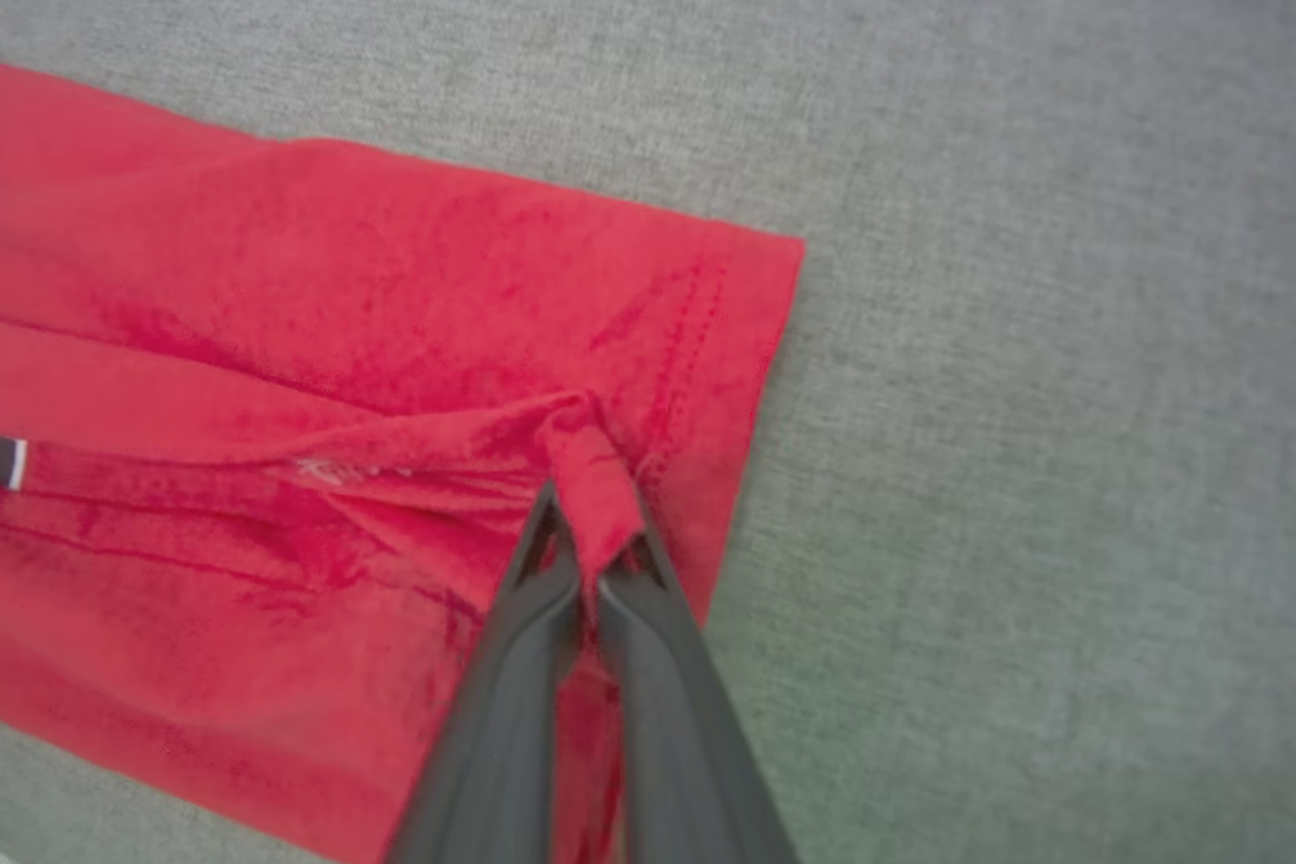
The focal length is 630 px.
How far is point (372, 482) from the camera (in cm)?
12.0
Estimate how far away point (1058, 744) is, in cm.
10.2
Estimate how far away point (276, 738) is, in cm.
11.8
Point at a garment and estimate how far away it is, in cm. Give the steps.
Pixel: (193, 368)
Endpoints: (137, 777), (279, 143)
Size in the image = sqrt((279 - 137)^2 + (777 - 143)^2) = 650 px
Actual size ≈ 13.1 cm
Distance = focal length * actual size / size in the image = 630 * 13.1 / 650 = 12.7 cm
